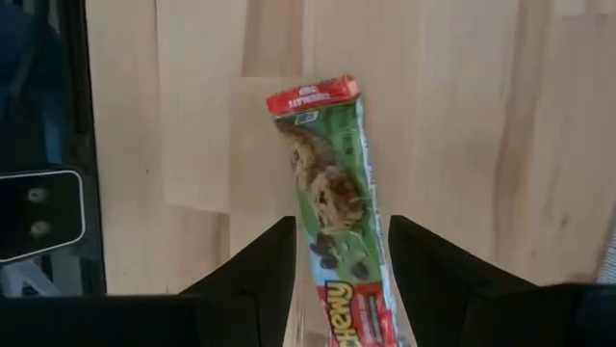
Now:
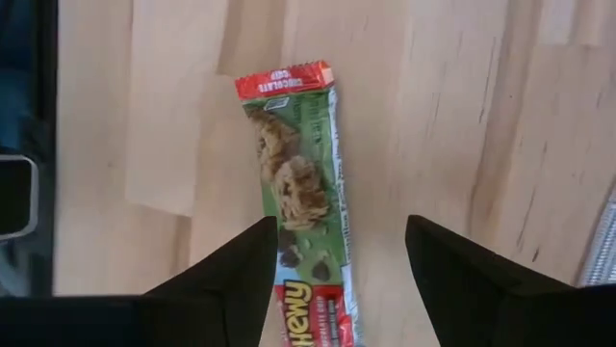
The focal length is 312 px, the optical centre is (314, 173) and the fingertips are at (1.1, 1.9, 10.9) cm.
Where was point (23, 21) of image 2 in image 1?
[55, 42]
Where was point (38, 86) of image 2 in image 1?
[74, 102]
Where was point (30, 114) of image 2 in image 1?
[70, 128]
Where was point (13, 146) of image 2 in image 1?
[59, 162]
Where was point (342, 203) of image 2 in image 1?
[375, 207]
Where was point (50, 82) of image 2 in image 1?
[84, 97]
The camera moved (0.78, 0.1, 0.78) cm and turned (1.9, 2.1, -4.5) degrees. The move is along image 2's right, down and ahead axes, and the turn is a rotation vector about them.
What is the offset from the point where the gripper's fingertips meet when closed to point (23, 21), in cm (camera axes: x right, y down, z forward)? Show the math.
In image 1: (55, 42)
Lens distortion: small
Without the rotation = (55, 42) rotated by (-1.9, -2.1, 4.5) degrees = (50, 30)
Parallax in x = 50 − 23 = 27 px
Pixels from centre = 50 − 314 = -264 px
Depth = (focal length × move right − pixels from centre × move ahead) / parallax = (312 × 0.78 − (-264) × 0.78) / 27 = (243.36 − (-205.92)) / 27 = 449.28 / 27 = 16.6 cm
Right of the camera = (x − centre x) × depth / focal length = (23 − 314) × 16.6 / 312 = -15.5 cm
Down from the camera = (y − centre y) × depth / focal length = (21 − 173) × 16.6 / 312 = -8.1 cm
From the fingertips = (right, down, depth) − fingertips = (-15.5, -8.1, 16.6) − (1.1, 1.9, 10.9) = (-16.6, -10.0, 5.7) cm
Between the fingers? no
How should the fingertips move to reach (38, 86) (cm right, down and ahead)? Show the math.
In image 1: (74, 102)
Lens distortion: small
Without the rotation = (74, 102) rotated by (-1.9, -2.1, 4.5) degrees = (63, 92)
Parallax in x = 63 − 38 = 25 px
Pixels from centre = 63 − 314 = -251 px
Depth = (focal length × move right − pixels from centre × move ahead) / parallax = (312 × 0.78 − (-251) × 0.78) / 25 = (243.36 − (-195.78)) / 25 = 439.14 / 25 = 17.6 cm
Right of the camera ≈ -15.8 cm
Down from the camera ≈ -5.0 cm
From the fingertips = (right, down, depth) − fingertips = (-15.8, -5.0, 17.6) − (1.1, 1.9, 10.9) = (-16.9, -6.9, 6.7) cm
Between the fingers? no
